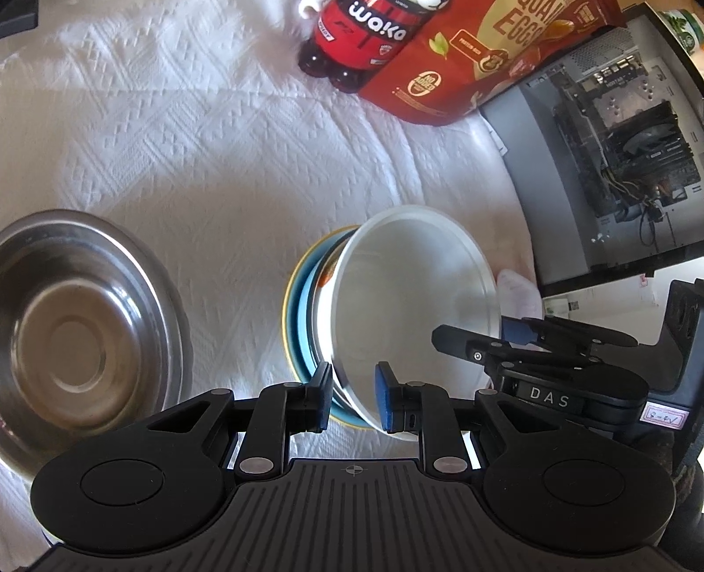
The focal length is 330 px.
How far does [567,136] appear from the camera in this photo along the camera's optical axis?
14.69 inches

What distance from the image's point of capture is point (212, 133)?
255 millimetres

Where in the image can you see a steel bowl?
(75,334)

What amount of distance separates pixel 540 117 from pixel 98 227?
559 mm

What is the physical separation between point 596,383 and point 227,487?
6.05 inches

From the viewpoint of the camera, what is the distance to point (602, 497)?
4.1 cm

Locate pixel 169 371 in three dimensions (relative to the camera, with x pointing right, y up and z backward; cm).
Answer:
(-10.7, -4.4, -16.3)

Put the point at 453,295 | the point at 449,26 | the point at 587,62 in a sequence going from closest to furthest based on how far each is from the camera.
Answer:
the point at 453,295
the point at 449,26
the point at 587,62

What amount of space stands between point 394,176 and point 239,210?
0.191m

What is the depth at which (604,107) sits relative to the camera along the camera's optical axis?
31.0cm

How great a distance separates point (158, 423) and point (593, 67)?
0.590m

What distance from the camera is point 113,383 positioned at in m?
0.178

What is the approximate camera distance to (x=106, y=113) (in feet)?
0.635

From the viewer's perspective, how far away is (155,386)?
174 mm

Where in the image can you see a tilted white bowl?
(413, 303)

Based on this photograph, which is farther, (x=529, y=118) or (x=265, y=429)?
(x=529, y=118)

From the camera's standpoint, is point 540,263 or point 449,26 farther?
point 540,263

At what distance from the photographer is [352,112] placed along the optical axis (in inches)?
13.89

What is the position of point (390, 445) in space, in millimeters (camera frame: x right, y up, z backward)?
(32, -145, -289)
